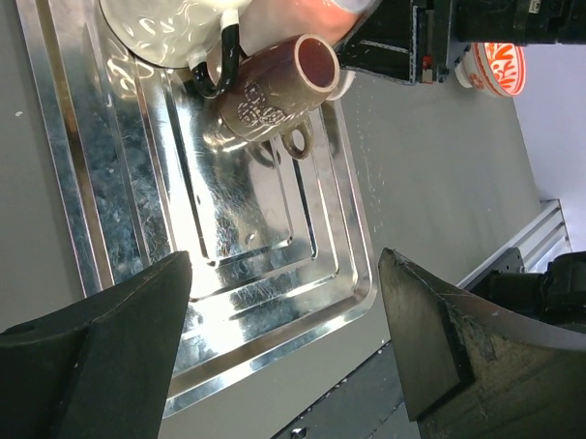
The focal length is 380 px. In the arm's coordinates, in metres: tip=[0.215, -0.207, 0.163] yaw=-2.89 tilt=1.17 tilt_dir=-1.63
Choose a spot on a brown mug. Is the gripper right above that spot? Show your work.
Brown mug: pixel (267, 100)
Where the gripper would land: (165, 271)
Error right in the picture ≈ 0.046 m
Error up in the picture ≈ 0.118 m
Picture right, in the arm's axes = (cos(yaw), sin(yaw)) = (cos(-2.89), sin(-2.89)) = (-0.969, -0.249)
Picture up, in the arm's axes = (-sin(yaw), cos(yaw)) = (0.249, -0.969)
Move = error right * picture right + error up * picture up = 0.046 * (-0.969, -0.249) + 0.118 * (0.249, -0.969) = (-0.015, -0.126) m
Target = tip + move = (0.215, -0.207) + (-0.015, -0.126) = (0.200, -0.333) m
Length of the move = sqrt((-0.015)^2 + (-0.126)^2) = 0.127 m
Lined up (within 0.02 m)? 0.127 >= 0.02, so no
